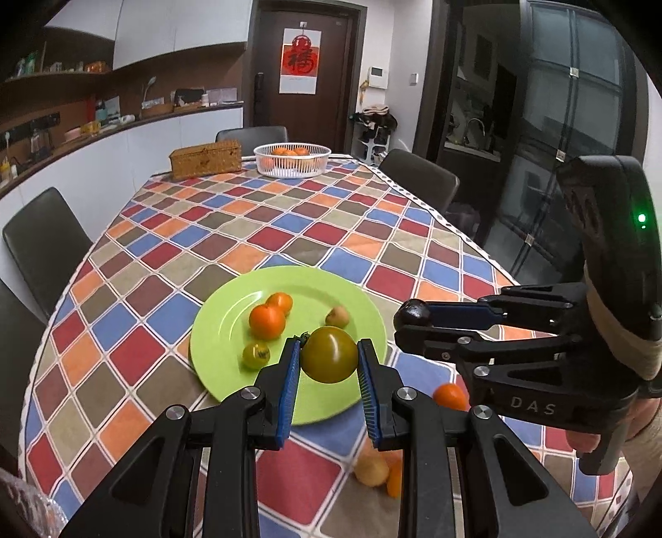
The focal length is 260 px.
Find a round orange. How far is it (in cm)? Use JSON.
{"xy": [265, 320], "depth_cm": 25.8}
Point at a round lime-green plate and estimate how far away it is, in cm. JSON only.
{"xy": [221, 333], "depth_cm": 26.9}
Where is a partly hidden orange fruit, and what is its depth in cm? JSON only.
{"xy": [279, 299], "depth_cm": 29.3}
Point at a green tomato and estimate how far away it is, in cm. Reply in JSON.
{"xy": [256, 355], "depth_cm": 23.5}
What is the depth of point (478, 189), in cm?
212.2
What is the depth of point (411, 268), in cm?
42.0
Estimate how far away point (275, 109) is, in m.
1.854
